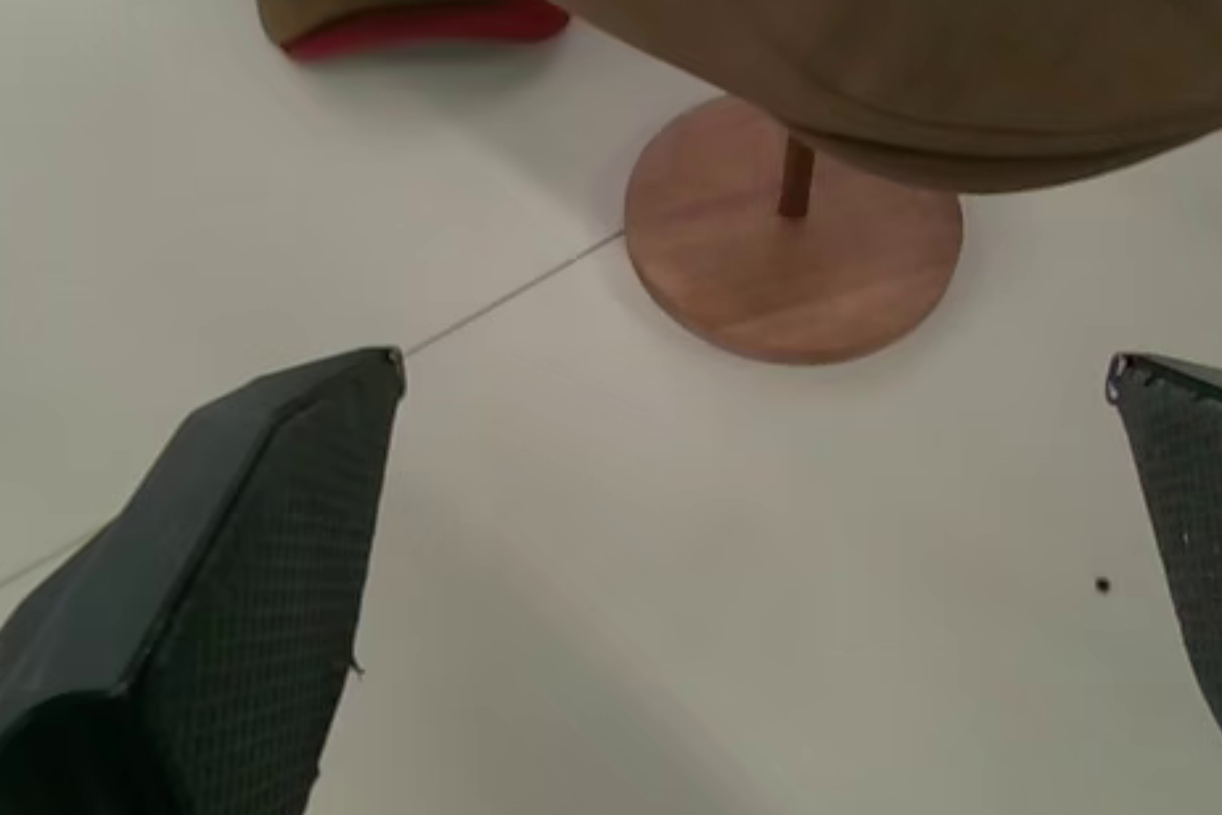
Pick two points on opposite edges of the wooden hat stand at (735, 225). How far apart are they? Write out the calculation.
Real span ≈ 13.0 cm
Endpoints: (630, 179), (930, 312)
Apparent span = √((930 − 630)² + (312 − 179)²) = 328 px
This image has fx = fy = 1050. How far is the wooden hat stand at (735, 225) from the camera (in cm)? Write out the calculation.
Depth = focal length × real span ÷ apparent span = 1050 × 13.0 ÷ 328 = 41.6 cm
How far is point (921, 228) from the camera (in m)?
0.417
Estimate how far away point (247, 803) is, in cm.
6.8
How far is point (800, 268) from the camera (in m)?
0.405
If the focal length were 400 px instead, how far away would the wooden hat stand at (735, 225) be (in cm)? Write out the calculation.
Depth = focal length × real span ÷ apparent span = 400 × 13.0 ÷ 328 = 15.9 cm
